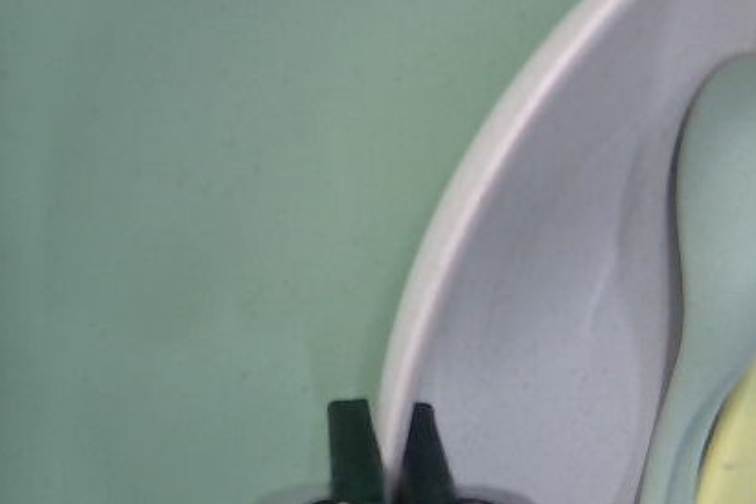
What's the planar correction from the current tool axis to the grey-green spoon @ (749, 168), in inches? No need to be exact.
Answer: right 3, up 2
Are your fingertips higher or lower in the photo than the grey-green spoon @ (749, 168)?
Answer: lower
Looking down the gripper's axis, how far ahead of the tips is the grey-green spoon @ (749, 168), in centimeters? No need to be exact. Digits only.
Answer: 3
